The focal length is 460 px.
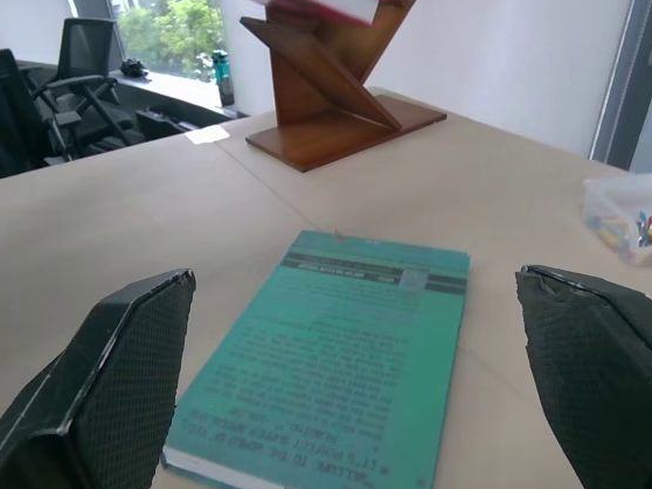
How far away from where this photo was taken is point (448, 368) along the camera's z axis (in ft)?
0.964

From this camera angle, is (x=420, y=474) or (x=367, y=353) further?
(x=367, y=353)

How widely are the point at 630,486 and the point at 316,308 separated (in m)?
0.289

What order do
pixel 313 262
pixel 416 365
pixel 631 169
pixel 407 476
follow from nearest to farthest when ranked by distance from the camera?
pixel 407 476, pixel 416 365, pixel 313 262, pixel 631 169

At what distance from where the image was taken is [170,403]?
0.280ft

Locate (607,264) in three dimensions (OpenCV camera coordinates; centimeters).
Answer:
(24.2, 1.7, 39.9)

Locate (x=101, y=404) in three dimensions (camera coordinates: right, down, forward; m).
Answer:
(-0.030, 0.022, 0.061)

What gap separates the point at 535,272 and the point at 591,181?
1.335ft

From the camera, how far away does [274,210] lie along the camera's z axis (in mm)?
524

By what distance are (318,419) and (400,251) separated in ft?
0.566

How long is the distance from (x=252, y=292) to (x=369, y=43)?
1.285 feet

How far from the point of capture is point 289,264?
0.397m

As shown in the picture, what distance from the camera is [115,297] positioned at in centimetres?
7.8

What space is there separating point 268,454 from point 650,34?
2.536ft

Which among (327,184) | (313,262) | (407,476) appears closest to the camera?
(407,476)

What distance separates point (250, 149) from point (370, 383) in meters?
0.480

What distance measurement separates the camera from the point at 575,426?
0.258ft

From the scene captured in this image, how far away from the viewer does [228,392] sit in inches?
11.46

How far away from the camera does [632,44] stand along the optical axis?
682 millimetres

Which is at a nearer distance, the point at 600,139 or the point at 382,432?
the point at 382,432

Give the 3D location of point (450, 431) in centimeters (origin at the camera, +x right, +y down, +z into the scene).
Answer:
(7.5, 11.3, 28.2)

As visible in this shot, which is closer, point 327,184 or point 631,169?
point 327,184

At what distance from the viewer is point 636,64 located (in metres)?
0.683
